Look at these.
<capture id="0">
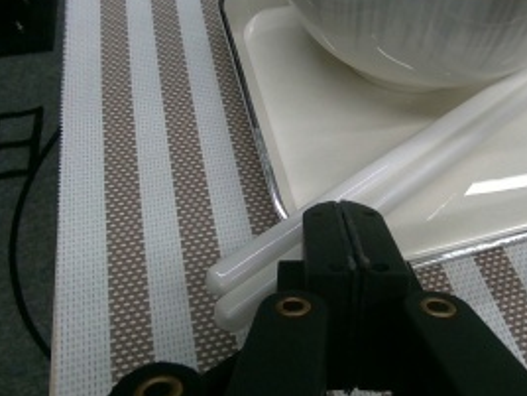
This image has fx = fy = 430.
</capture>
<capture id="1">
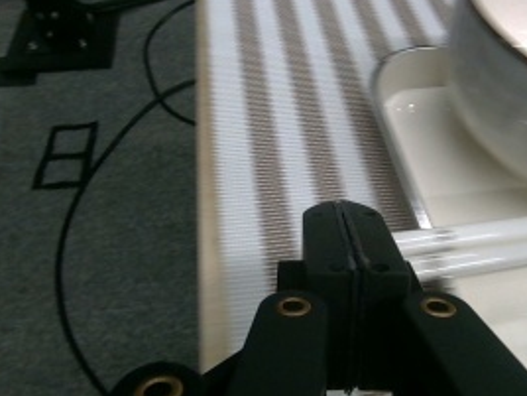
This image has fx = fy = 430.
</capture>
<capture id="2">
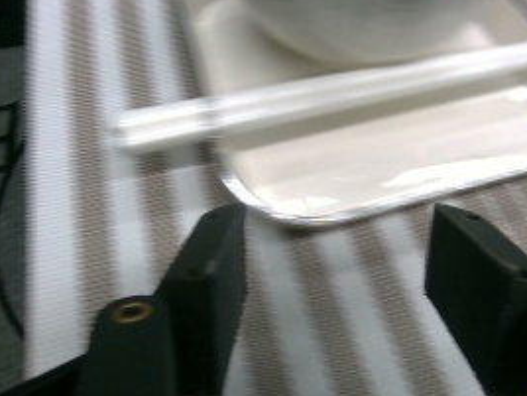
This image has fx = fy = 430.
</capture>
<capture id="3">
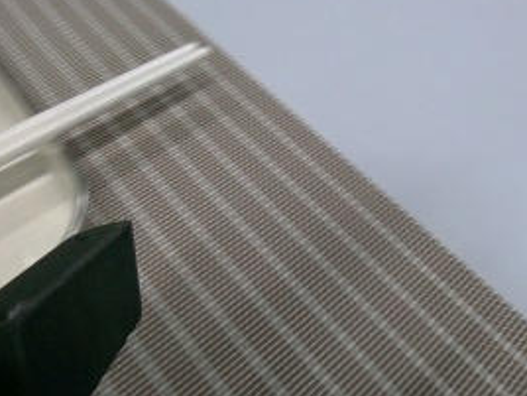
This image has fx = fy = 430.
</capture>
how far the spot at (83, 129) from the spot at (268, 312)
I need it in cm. The distance from the spot at (83, 129) to the spot at (268, 312) is 11 cm.
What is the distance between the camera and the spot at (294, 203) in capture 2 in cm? The z-distance from the camera to the spot at (294, 203) in capture 2 is 16 cm.
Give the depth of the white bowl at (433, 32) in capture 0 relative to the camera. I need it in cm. The estimated depth of the white bowl at (433, 32) in capture 0 from the camera is 11 cm.
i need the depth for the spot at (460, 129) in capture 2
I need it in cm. The spot at (460, 129) in capture 2 lies at roughly 17 cm from the camera.
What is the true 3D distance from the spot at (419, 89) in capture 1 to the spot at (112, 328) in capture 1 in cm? The real-world distance between the spot at (419, 89) in capture 1 and the spot at (112, 328) in capture 1 is approximately 79 cm.
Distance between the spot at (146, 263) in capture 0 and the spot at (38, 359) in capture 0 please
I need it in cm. Taking depth into account, the spot at (146, 263) in capture 0 and the spot at (38, 359) in capture 0 are 79 cm apart.
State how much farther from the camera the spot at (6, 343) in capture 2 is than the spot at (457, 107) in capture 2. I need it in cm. From the viewpoint, the spot at (6, 343) in capture 2 is farther than the spot at (457, 107) in capture 2 by approximately 63 cm.
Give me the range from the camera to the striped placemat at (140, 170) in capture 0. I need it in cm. Relative to the camera, the striped placemat at (140, 170) in capture 0 sits at a depth of 16 cm.
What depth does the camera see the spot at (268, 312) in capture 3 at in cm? Looking through the camera, the spot at (268, 312) in capture 3 is about 14 cm away.
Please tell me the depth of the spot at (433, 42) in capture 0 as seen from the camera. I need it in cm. From the lens, the spot at (433, 42) in capture 0 is about 12 cm away.
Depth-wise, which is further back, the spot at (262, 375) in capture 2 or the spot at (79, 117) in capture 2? Ranking the spot at (262, 375) in capture 2 and the spot at (79, 117) in capture 2 by depth, the farther comes out as the spot at (79, 117) in capture 2.
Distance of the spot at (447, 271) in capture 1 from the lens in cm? The z-distance from the camera to the spot at (447, 271) in capture 1 is 13 cm.
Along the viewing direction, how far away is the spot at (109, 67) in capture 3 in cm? Measured from the camera, the spot at (109, 67) in capture 3 is 21 cm away.
